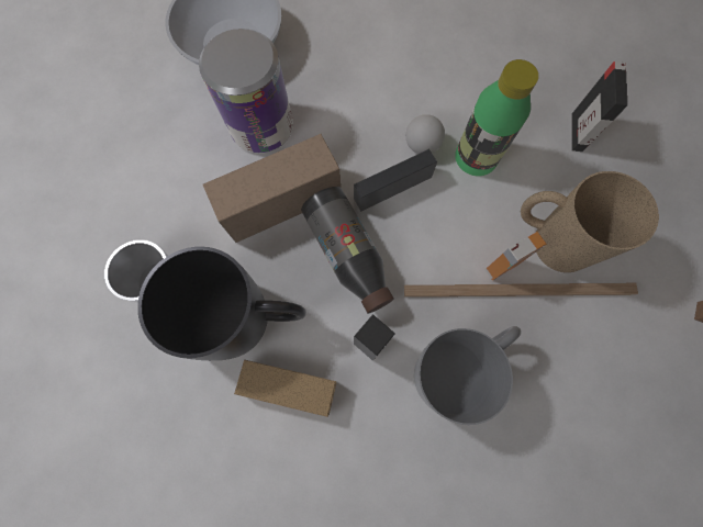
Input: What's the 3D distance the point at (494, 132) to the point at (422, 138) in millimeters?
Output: 80 millimetres
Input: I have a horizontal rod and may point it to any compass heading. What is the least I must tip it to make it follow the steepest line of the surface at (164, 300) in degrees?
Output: 88 deg
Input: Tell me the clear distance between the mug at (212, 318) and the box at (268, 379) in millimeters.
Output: 6 millimetres
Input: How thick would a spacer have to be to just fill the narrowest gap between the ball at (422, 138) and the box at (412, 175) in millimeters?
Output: 4 millimetres
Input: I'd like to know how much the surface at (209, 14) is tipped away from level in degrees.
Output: 44 deg
